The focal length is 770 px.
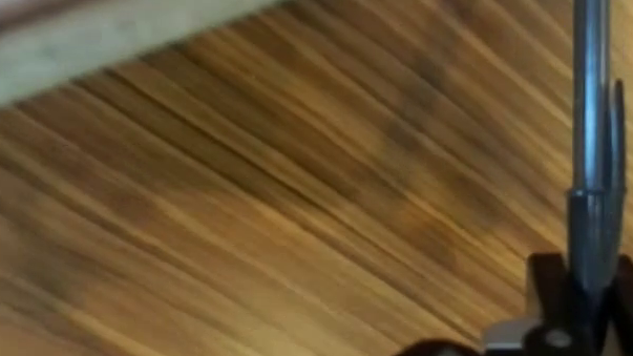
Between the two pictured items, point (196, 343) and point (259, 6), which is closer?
point (259, 6)

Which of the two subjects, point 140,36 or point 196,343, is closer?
point 140,36

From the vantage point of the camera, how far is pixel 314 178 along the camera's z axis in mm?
185

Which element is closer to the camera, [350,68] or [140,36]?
[140,36]

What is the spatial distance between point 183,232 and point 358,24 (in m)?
0.062

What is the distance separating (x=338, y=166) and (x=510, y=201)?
0.151 ft

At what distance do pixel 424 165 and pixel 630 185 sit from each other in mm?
59

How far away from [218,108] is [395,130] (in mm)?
41

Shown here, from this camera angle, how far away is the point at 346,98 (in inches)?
7.21

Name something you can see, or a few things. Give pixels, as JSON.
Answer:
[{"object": "slim grey pen", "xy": [592, 62]}]

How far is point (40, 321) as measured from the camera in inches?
7.13

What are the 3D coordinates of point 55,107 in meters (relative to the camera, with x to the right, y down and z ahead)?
(-0.054, -0.014, 0.174)

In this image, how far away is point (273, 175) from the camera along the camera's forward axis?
184 millimetres

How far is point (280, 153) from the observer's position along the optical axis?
183mm

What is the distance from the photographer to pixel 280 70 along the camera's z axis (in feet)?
0.591

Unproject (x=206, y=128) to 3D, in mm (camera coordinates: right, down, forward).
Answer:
(-24, -11, 180)

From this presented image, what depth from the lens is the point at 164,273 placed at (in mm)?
184

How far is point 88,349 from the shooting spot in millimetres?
184
